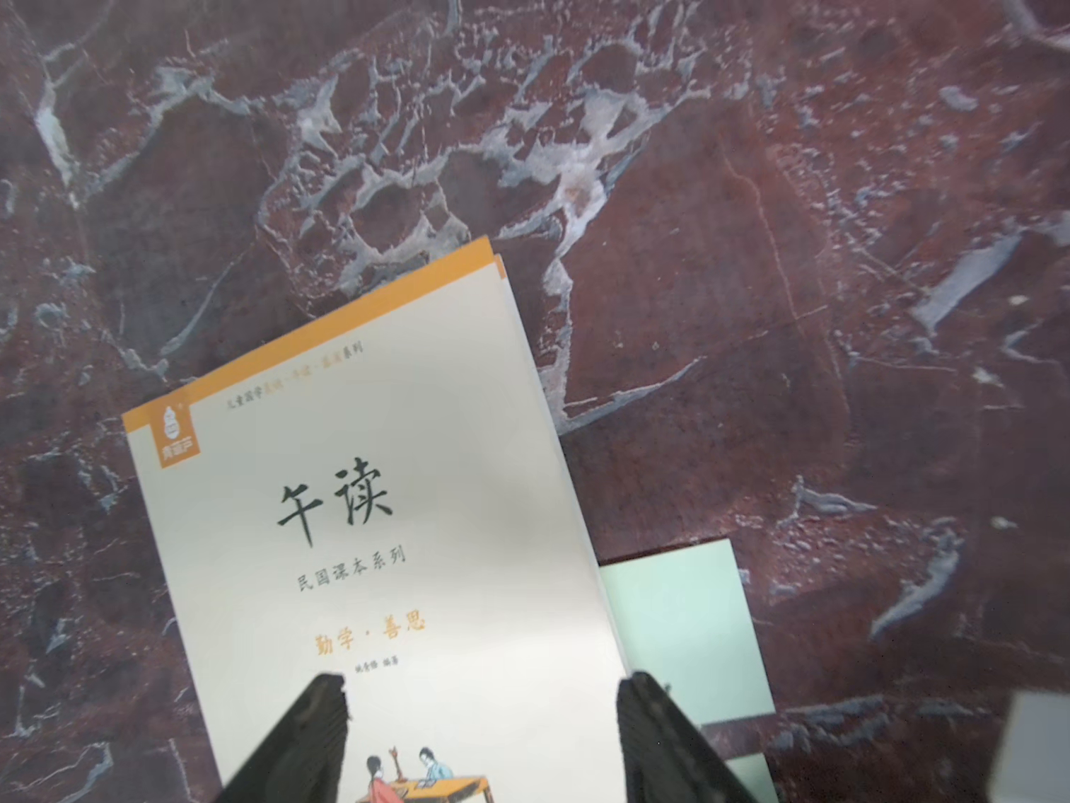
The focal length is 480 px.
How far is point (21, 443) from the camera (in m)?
0.205
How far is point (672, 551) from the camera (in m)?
0.155
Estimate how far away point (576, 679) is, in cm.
15.6
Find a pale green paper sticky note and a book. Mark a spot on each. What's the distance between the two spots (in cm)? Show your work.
Pale green paper sticky note: pixel (677, 596), depth ≈ 15.4 cm
Book: pixel (370, 535), depth ≈ 17.0 cm
Gap in the image plane ≈ 10.4 cm
Depth gap = 17.0 − 15.4 = 1.6 cm
Total distance = √(gap in the image plane² + depth gap²) = √(10.4² + 1.6²) = 10.5 cm
